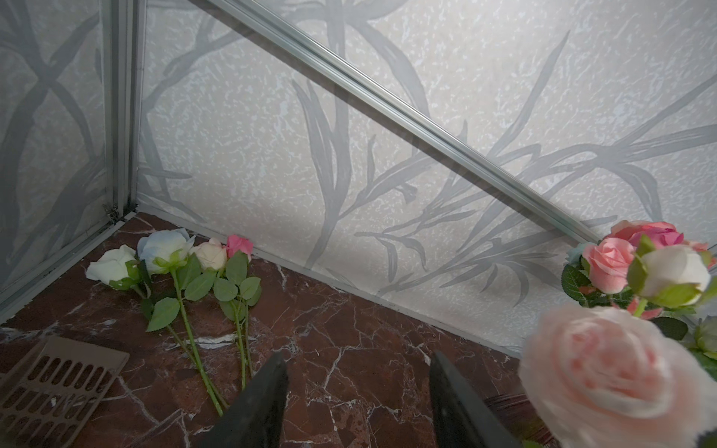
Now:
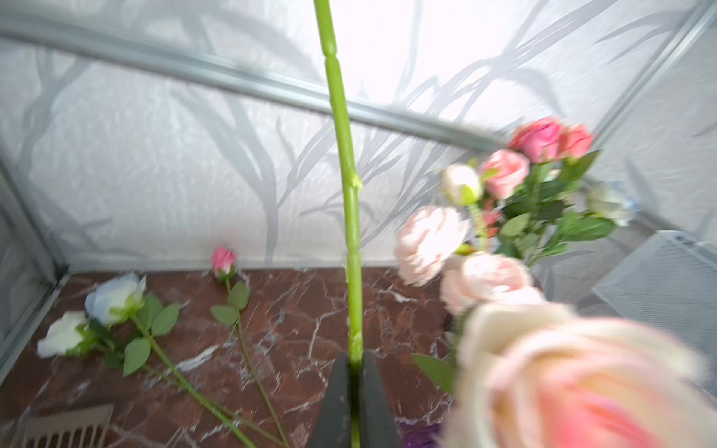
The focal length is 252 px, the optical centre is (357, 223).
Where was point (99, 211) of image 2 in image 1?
[185, 165]
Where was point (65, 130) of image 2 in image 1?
[194, 85]
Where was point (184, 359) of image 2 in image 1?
[205, 335]
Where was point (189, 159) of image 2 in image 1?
[280, 146]
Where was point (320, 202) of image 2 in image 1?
[379, 229]
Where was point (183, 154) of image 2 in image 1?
[277, 139]
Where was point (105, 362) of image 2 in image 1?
[137, 306]
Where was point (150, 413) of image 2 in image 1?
[157, 380]
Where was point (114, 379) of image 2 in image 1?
[137, 328]
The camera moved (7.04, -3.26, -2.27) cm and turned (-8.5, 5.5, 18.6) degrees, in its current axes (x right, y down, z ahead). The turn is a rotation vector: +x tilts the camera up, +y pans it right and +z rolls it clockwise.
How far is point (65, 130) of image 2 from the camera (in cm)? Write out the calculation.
Match in image 1: (194, 85)
Lens distortion: small, but non-square pixels can throw off triangulation
Estimated depth ≈ 37.0 cm
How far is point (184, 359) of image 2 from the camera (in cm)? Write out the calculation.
Match in image 1: (205, 335)
Lens distortion: small, but non-square pixels can throw off triangulation
Estimated depth ≈ 42.2 cm
